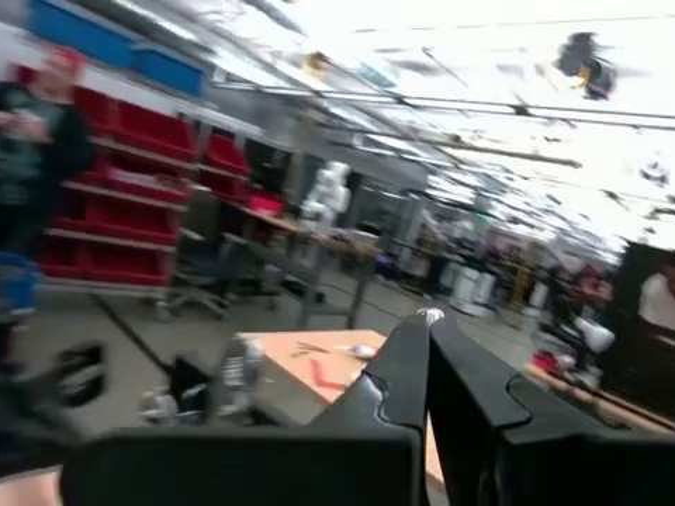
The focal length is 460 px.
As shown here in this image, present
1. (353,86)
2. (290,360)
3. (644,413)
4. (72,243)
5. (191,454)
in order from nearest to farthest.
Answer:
(191,454)
(290,360)
(644,413)
(72,243)
(353,86)

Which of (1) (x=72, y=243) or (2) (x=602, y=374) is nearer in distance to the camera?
(2) (x=602, y=374)

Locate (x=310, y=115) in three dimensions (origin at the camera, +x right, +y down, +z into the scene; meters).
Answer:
(-0.310, -1.630, 5.429)

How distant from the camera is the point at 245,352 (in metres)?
0.259

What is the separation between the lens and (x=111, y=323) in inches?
129.12

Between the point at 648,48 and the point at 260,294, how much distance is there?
389.5cm

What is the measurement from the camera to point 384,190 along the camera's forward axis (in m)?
5.582

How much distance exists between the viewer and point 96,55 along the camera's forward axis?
10.285ft

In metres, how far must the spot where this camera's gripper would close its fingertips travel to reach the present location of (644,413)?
2.256

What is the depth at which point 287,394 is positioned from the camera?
2856 mm

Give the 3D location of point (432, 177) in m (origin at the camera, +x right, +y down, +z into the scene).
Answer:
(1.183, -0.929, 5.502)

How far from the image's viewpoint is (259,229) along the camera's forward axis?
164.29 inches

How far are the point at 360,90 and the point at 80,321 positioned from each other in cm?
345.7

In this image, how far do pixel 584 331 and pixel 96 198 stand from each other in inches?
125.58

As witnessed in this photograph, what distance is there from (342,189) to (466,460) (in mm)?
3434

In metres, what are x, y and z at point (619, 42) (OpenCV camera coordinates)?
(2.141, -1.600, 3.216)

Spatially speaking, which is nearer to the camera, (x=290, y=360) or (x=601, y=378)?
(x=290, y=360)

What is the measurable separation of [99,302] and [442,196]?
378.4 cm

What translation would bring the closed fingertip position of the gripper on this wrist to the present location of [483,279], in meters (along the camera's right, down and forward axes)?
(1.727, 0.292, 5.157)

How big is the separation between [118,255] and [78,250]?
0.829ft

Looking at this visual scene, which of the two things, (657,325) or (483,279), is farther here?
(483,279)

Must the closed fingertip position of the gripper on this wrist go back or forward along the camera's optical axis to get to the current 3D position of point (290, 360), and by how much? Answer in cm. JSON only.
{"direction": "forward", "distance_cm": 137.3}

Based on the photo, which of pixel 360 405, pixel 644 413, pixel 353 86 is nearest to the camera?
pixel 360 405

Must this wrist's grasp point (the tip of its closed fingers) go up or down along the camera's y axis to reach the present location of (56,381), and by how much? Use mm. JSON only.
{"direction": "down", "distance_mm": 90}

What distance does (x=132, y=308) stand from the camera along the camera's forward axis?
3668 mm

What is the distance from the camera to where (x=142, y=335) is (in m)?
3.220

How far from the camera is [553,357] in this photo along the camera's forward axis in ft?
7.771
